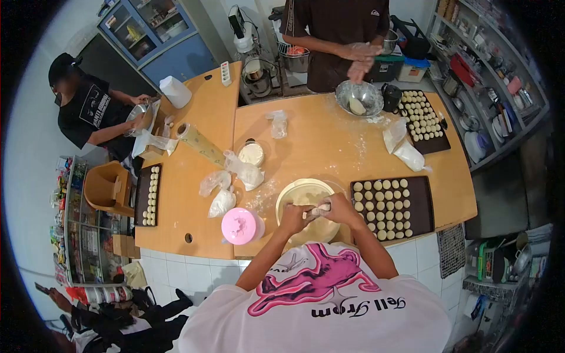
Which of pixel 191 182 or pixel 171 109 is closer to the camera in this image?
pixel 191 182

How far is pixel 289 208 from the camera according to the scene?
21.00 inches

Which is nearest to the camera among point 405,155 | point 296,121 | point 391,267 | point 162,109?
point 391,267

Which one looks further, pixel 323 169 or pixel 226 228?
pixel 323 169

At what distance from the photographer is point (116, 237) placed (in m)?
1.363

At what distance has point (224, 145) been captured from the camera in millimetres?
816

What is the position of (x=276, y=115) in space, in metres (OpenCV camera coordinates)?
(-0.026, -0.267, 0.743)

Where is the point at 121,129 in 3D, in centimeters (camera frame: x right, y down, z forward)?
(-98.9, -29.5, 74.8)

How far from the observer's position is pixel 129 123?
0.758m

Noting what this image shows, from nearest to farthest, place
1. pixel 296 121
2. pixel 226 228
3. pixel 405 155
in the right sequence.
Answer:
pixel 226 228, pixel 405 155, pixel 296 121

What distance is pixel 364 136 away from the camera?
70.6cm

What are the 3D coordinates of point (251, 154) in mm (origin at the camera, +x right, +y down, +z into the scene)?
(-130, -98, 745)

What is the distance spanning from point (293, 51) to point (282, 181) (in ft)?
3.939

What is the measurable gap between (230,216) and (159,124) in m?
0.918

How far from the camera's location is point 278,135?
2.493ft

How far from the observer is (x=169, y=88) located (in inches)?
33.35

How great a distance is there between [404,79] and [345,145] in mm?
1688

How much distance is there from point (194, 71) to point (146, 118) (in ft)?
3.429

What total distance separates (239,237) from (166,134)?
81.0cm

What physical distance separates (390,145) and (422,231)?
38.1cm

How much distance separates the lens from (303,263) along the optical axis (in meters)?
0.339

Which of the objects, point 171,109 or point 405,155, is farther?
point 171,109

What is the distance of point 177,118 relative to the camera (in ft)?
3.158
